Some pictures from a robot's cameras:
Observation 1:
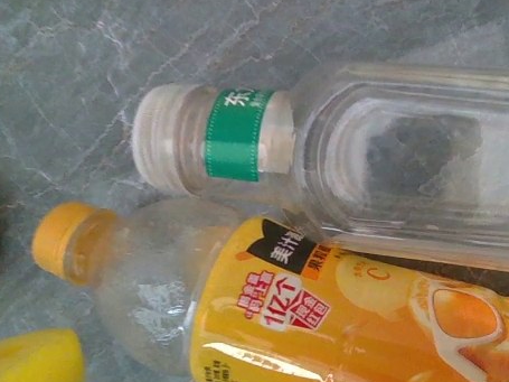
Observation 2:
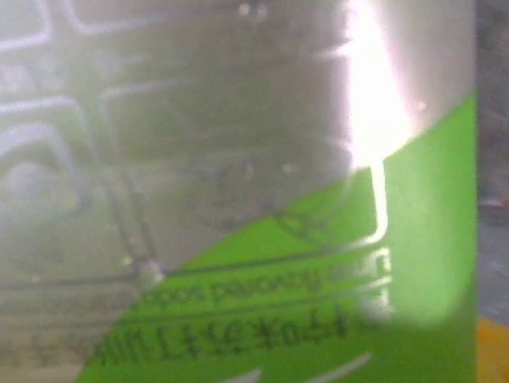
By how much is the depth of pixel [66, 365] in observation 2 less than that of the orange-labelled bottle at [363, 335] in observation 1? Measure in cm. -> 6.8 cm.
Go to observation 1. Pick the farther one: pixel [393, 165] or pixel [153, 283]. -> Pixel [153, 283].
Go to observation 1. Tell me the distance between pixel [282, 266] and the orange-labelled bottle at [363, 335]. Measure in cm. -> About 3.1 cm.
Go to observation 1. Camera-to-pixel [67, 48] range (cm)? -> About 22.1 cm.
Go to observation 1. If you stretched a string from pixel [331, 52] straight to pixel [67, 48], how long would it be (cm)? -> About 13.0 cm.
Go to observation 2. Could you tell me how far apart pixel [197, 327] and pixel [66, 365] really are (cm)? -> About 1.5 cm.
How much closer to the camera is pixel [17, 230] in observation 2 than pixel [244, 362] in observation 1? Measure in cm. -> 8.1 cm.
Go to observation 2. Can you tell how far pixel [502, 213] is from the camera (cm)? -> About 17.1 cm.
